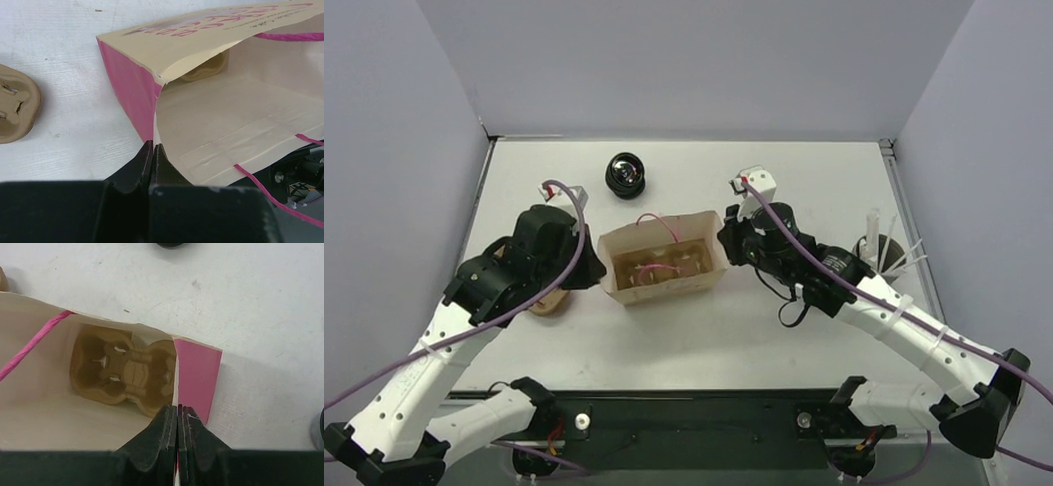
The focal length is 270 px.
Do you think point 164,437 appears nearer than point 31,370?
Yes

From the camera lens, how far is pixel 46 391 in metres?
0.334

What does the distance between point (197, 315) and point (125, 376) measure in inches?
7.14

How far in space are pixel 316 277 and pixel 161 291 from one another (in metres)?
0.261

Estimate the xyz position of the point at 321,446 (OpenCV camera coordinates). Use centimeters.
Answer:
(21.6, 11.1, 34.8)

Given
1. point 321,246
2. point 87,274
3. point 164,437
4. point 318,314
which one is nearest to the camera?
point 164,437

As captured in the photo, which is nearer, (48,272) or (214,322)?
(214,322)

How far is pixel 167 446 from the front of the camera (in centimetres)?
8.7

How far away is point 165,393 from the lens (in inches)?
12.16

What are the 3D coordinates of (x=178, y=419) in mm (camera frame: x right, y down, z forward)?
(8, 25, 122)

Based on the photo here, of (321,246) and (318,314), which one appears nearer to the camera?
(318,314)

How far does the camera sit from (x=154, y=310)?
46.8 cm

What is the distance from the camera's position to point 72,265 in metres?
0.534

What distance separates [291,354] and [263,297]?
10.5 cm

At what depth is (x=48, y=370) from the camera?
33.3 cm

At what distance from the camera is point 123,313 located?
0.479 metres

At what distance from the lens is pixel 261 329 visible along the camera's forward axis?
0.420 meters

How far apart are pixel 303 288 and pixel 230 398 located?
0.221 m

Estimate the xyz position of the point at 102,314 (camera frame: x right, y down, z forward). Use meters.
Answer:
(-0.105, -0.089, 0.487)

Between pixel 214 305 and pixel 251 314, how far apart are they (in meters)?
0.062

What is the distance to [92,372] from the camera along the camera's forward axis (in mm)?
359

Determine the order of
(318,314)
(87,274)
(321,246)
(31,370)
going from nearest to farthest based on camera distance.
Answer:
(31,370)
(318,314)
(321,246)
(87,274)

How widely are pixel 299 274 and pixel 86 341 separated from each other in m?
0.358
